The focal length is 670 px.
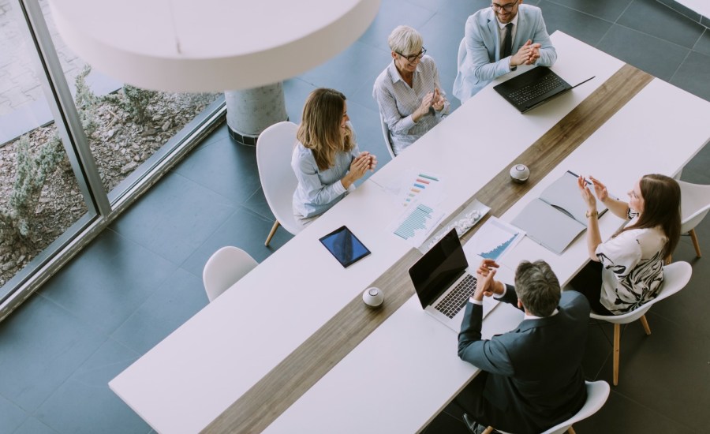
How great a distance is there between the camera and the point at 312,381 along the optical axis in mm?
3070

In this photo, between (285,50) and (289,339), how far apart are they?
2.02 meters

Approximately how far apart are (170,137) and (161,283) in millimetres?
1340

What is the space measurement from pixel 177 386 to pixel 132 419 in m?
1.06

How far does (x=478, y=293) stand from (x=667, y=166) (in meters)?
1.55

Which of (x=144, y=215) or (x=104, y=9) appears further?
(x=144, y=215)

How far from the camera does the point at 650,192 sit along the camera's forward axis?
3.30 m

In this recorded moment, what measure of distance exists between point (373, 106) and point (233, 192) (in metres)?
1.39

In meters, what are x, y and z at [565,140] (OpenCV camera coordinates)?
(1.27, -0.46, 4.07)

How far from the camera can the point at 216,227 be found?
15.6 feet

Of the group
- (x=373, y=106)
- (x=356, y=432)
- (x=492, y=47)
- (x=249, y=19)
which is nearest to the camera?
(x=249, y=19)

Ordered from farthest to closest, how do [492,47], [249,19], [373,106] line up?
[373,106] → [492,47] → [249,19]

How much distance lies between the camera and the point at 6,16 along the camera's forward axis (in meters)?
3.62

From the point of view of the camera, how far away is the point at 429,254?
324 centimetres

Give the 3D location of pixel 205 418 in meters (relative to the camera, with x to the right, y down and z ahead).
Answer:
(-0.65, 0.88, 2.94)

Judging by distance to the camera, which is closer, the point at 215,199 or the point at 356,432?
the point at 356,432

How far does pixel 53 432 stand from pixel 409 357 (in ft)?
7.14

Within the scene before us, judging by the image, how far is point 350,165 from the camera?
13.0ft

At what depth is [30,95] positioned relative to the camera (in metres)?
4.02

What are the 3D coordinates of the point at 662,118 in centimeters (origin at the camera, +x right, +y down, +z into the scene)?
(190, -61, 417)

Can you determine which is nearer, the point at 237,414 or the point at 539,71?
the point at 237,414

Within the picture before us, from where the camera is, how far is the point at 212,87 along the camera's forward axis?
1.43 meters

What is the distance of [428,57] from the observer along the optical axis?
435 cm
